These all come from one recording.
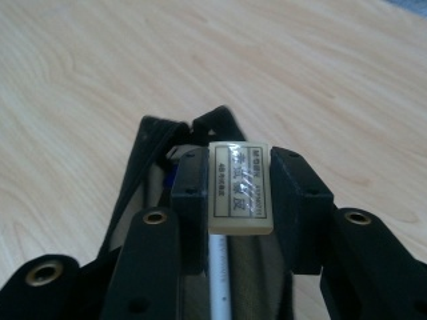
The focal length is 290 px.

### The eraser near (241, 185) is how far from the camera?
Looking through the camera, the eraser near (241, 185) is about 96 mm away.

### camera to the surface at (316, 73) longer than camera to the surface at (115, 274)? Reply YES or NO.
YES

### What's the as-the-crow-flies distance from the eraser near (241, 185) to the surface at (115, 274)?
Taking depth into account, the eraser near (241, 185) and the surface at (115, 274) are 51 mm apart.

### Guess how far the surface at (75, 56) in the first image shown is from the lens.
Relative to the camera, the surface at (75, 56) in the first image shown sits at a depth of 319 mm.

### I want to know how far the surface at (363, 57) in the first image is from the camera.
The surface at (363, 57) in the first image is at a depth of 315 mm.

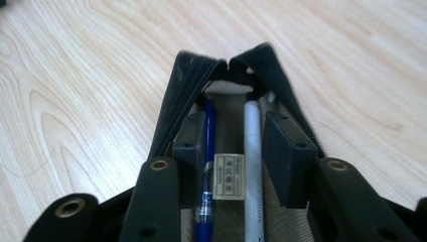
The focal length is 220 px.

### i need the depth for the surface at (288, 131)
The camera sees the surface at (288, 131) at a depth of 84 mm.

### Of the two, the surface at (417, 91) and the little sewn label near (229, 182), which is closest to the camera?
Of the two, the surface at (417, 91) and the little sewn label near (229, 182), the one nearest the camera is the little sewn label near (229, 182).

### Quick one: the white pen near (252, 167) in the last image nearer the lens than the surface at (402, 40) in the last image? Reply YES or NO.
YES

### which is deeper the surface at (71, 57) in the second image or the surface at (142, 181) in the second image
Checking the surface at (71, 57) in the second image against the surface at (142, 181) in the second image, the farther from the camera turns out to be the surface at (71, 57) in the second image.

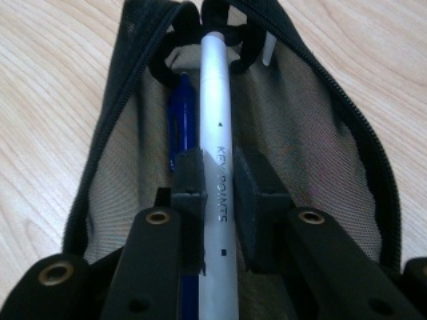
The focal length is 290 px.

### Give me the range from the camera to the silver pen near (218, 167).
The silver pen near (218, 167) sits 98 mm from the camera.

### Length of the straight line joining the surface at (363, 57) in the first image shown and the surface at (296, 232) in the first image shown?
The vector from the surface at (363, 57) in the first image shown to the surface at (296, 232) in the first image shown has a length of 306 mm.

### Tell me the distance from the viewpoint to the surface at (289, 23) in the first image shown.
The distance between the lens and the surface at (289, 23) in the first image shown is 349 mm.

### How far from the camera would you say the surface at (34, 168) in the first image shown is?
The z-distance from the camera to the surface at (34, 168) in the first image shown is 243 mm.

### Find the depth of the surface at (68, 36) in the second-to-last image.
The estimated depth of the surface at (68, 36) in the second-to-last image from the camera is 223 mm.

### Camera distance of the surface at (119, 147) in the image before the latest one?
The surface at (119, 147) in the image before the latest one lies at roughly 180 mm from the camera.

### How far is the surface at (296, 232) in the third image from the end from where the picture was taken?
In camera coordinates, the surface at (296, 232) in the third image from the end has a depth of 76 mm.

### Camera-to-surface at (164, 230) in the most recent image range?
The surface at (164, 230) in the most recent image sits 66 mm from the camera.

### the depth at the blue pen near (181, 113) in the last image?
The range from the camera to the blue pen near (181, 113) in the last image is 158 mm.

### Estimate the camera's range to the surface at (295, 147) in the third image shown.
The surface at (295, 147) in the third image shown is at a depth of 164 mm.

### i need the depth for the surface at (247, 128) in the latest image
The z-distance from the camera to the surface at (247, 128) in the latest image is 168 mm.

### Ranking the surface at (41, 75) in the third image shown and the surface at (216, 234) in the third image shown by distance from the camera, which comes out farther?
As for the surface at (41, 75) in the third image shown and the surface at (216, 234) in the third image shown, the farther away is the surface at (41, 75) in the third image shown.

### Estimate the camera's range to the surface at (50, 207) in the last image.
From where the picture was taken, the surface at (50, 207) in the last image is about 156 mm away.

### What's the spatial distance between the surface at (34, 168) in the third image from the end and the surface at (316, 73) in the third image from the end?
distance from the surface at (34, 168) in the third image from the end to the surface at (316, 73) in the third image from the end is roughly 284 mm

